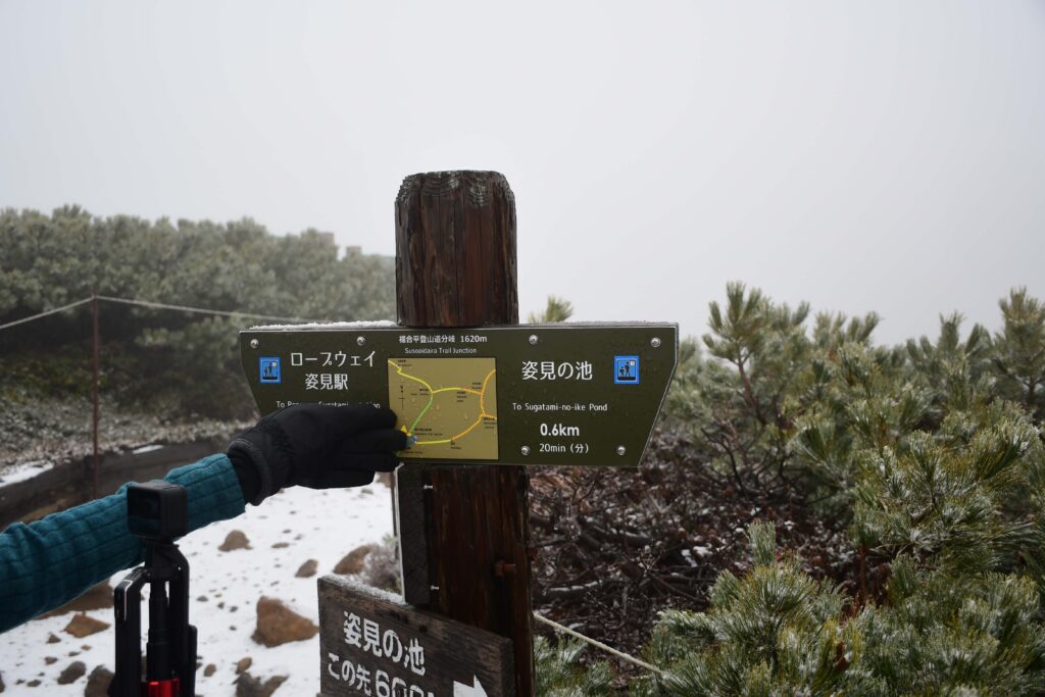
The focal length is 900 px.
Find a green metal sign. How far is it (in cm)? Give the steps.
Position in the image: (482, 386)
Edge pixels: (244, 366), (660, 401)
Span in pixels = √((660 - 244)² + (401 - 366)²) = 417 px
Physical span ≈ 54.0 cm
Distance = focal length · physical span / span in pixels = 900 · 54.0 / 417 = 116.5 cm
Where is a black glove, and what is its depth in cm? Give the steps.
Position in the image: (314, 448)
Edge pixels: (233, 463), (404, 434)
Span in pixels = √((404 - 233)² + (463 - 434)²) = 173 px
Physical span ≈ 22.1 cm
Distance = focal length · physical span / span in pixels = 900 · 22.1 / 173 = 115.0 cm
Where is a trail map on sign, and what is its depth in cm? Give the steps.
Position in the image: (445, 406)
Edge pixels: (388, 362), (496, 444)
Span in pixels = √((496 - 388)² + (444 - 362)²) = 136 px
Physical span ≈ 17.8 cm
Distance = focal length · physical span / span in pixels = 900 · 17.8 / 136 = 117.8 cm
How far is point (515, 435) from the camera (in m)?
1.161
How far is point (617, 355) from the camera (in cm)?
112.5
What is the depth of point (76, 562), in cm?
102.3
